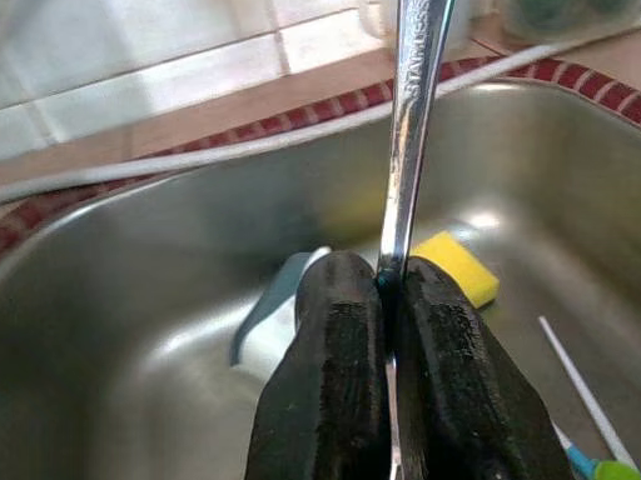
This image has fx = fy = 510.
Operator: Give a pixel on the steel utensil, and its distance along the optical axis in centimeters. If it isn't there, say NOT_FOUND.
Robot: (423, 78), 8.0 cm
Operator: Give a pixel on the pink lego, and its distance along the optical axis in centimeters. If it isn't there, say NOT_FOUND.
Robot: NOT_FOUND
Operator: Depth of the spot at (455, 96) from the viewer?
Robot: approx. 36.1 cm
